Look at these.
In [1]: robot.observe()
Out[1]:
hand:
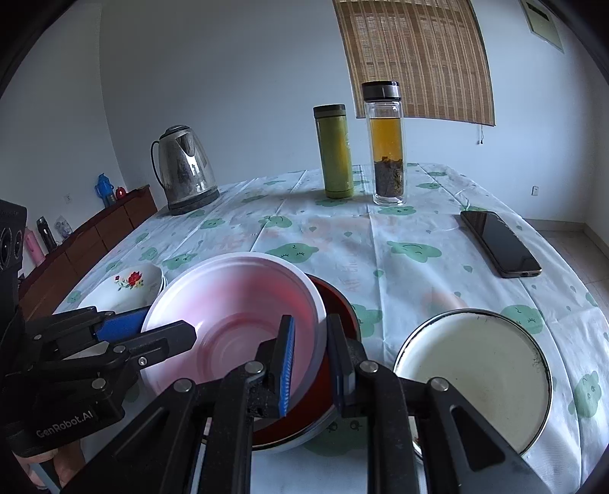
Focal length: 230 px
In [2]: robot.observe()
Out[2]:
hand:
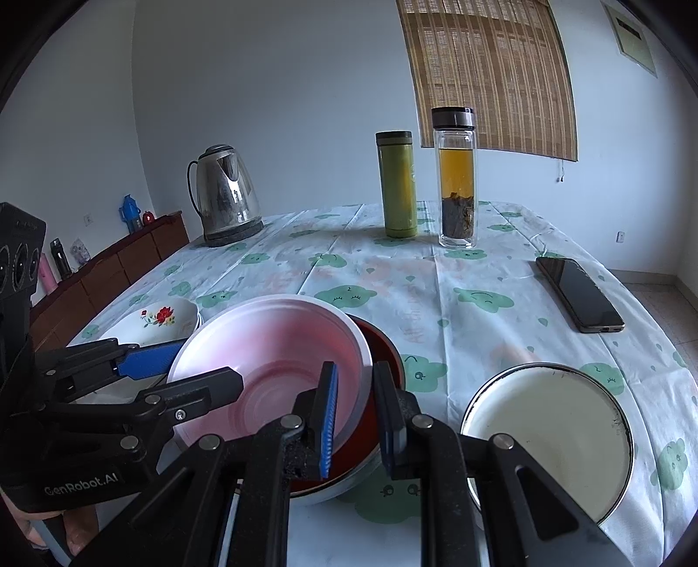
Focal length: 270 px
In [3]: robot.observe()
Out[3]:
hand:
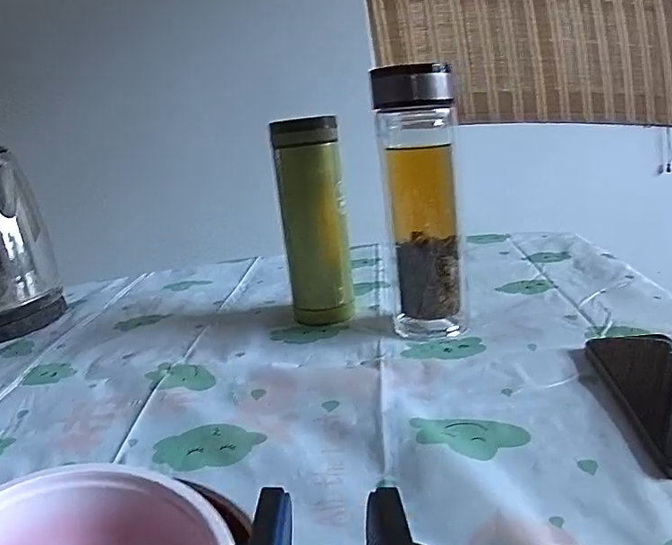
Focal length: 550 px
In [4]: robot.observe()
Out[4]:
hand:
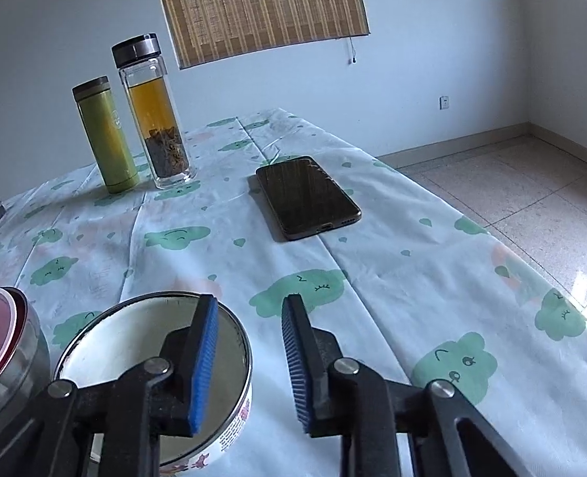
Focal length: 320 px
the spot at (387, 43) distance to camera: 1.73 m.
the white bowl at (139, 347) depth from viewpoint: 0.15 m.
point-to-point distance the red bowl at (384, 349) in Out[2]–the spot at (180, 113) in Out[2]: 2.54 m.
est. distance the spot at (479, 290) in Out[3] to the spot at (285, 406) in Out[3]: 0.27 m.
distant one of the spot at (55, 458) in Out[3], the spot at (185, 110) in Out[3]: The spot at (185, 110) in Out[3].
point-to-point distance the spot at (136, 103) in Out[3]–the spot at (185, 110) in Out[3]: 0.18 m.
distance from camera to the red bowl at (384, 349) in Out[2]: 0.15 m.
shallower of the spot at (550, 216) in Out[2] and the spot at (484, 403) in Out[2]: The spot at (484, 403) in Out[2].
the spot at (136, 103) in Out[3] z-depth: 1.74 m.
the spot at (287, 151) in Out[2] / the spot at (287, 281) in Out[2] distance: 1.64 m.
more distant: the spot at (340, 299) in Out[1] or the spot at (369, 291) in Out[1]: The spot at (369, 291) in Out[1].
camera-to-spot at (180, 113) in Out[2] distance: 1.49 m.
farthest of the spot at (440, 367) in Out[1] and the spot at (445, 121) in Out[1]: The spot at (445, 121) in Out[1].
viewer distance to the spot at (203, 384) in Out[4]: 0.08 m.
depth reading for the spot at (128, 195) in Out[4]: 0.43 m.
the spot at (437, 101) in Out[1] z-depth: 1.22 m.
